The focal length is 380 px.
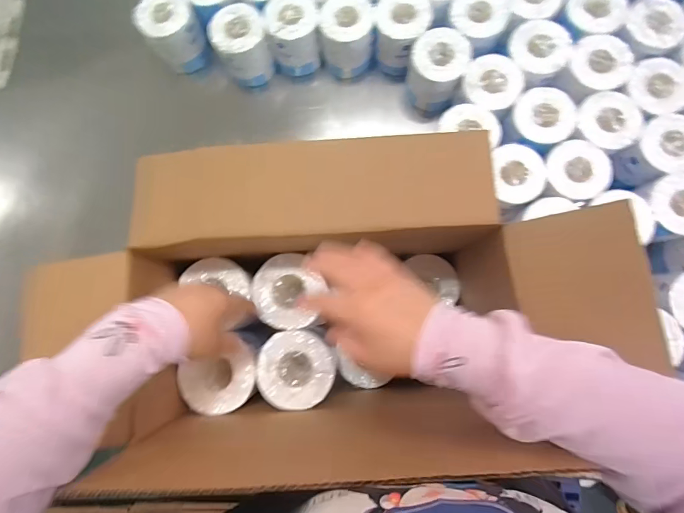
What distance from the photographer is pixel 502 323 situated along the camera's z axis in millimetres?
305

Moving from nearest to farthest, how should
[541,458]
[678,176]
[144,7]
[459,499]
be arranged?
[459,499] → [541,458] → [678,176] → [144,7]

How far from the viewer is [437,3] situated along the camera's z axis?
67.4cm

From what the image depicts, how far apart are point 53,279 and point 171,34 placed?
51.1 centimetres

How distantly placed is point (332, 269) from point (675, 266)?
0.643 meters

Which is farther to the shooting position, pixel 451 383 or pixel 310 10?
pixel 310 10

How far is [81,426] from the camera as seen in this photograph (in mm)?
292

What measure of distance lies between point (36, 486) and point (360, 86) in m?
0.792

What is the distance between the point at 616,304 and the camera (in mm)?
331

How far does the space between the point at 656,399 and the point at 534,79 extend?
570mm

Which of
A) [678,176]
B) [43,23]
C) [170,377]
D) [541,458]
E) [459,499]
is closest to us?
[459,499]

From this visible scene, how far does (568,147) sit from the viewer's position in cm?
62.7

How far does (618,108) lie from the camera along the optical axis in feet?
2.078

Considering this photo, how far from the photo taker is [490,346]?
285 mm

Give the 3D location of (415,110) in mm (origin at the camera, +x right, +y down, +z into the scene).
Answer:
(148, -297, 781)

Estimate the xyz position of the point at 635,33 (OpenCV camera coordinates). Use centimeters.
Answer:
(49.2, -37.5, 65.3)

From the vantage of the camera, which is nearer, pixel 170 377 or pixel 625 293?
pixel 625 293

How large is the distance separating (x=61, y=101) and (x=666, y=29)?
4.039 feet

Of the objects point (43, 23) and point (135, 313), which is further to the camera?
point (43, 23)

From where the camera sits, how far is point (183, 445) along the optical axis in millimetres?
384

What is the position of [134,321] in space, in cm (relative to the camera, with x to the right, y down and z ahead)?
(-17.5, 5.4, 32.0)

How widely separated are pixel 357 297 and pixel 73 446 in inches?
9.73

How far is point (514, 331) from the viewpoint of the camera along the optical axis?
0.976 ft
